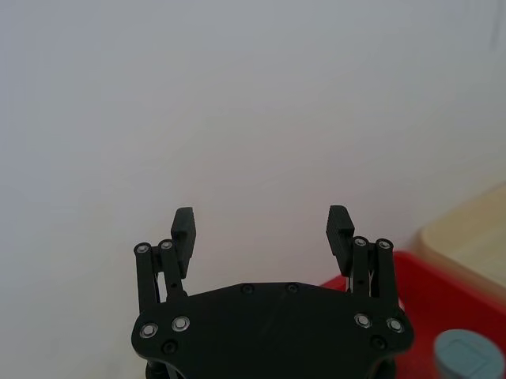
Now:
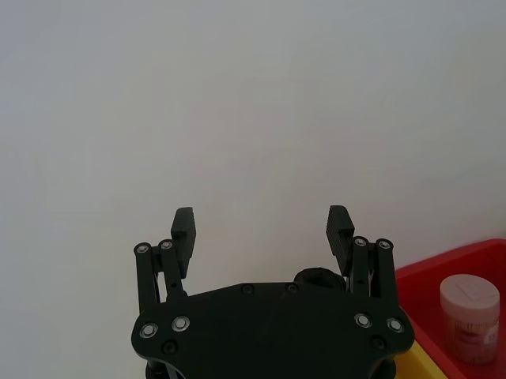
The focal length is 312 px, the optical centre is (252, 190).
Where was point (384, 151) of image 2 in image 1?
[299, 174]
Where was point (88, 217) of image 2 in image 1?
out of view
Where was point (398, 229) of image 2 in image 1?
[314, 249]
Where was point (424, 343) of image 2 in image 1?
hidden
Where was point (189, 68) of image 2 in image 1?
[81, 78]
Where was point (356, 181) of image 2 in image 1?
[272, 205]
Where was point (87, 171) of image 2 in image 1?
out of view
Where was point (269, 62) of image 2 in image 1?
[180, 78]
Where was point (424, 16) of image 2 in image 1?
[333, 45]
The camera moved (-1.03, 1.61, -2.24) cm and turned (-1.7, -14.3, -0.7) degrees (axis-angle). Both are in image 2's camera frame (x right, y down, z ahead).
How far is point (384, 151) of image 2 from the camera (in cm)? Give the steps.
Match in image 1: (299, 174)
Lens distortion: small
Corrected for the turn = (299, 174) rotated by (1.7, 14.3, 0.7) degrees = (384, 164)
Shift in y = 164 − 151 = 13 px
Pixels from centre = 164 − 190 = -26 px
Depth = (focal length × move down − pixels from centre × move ahead) ÷ shift = (312 × 1.61 − (-26) × (-2.24)) ÷ 13 = (502.32 − 58.24) ÷ 13 = 444.08 ÷ 13 = 34.2 cm
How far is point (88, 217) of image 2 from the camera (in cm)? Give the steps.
Match in image 1: out of view, so can't triangulate
Depth by eye ≈ 28.3 cm
